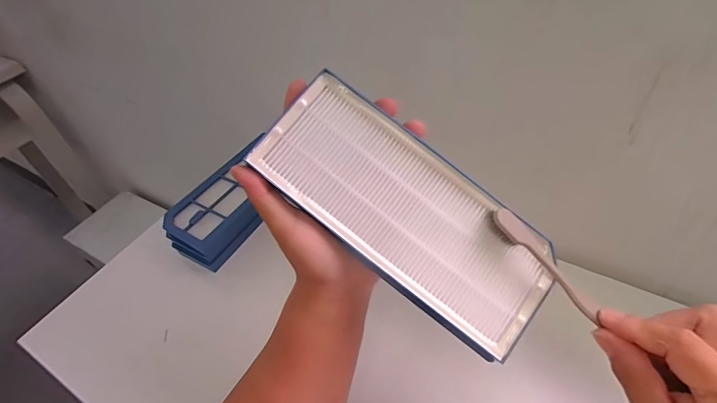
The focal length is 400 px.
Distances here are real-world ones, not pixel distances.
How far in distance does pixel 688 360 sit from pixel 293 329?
0.726 ft

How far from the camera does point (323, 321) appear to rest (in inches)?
10.50

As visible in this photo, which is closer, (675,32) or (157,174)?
(675,32)

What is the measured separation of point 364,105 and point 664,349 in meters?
0.217

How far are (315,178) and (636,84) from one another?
0.279 m

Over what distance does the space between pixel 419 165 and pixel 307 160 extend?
7.5 cm

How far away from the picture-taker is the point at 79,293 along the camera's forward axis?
1.689ft

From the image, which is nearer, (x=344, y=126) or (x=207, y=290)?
(x=344, y=126)

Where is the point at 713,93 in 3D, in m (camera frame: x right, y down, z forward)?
(0.273, -0.083, 0.309)

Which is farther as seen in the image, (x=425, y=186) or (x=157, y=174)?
(x=157, y=174)

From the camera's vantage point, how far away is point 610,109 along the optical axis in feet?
1.166

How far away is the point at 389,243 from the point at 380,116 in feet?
0.281

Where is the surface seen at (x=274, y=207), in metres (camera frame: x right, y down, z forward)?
(-0.053, 0.004, 0.250)

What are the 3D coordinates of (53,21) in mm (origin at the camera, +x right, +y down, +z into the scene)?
(-625, -369, 823)

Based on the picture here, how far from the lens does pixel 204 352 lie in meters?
0.626

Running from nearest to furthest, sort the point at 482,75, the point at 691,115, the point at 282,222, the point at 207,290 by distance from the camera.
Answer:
the point at 282,222
the point at 691,115
the point at 482,75
the point at 207,290

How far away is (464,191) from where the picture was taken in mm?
266

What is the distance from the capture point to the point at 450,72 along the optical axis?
0.409 metres

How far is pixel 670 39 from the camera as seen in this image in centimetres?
30.0

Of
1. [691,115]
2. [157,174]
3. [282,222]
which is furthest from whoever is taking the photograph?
[157,174]

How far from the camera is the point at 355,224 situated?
0.853 feet

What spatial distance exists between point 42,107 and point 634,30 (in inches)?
55.44

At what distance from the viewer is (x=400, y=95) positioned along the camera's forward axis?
0.448 meters
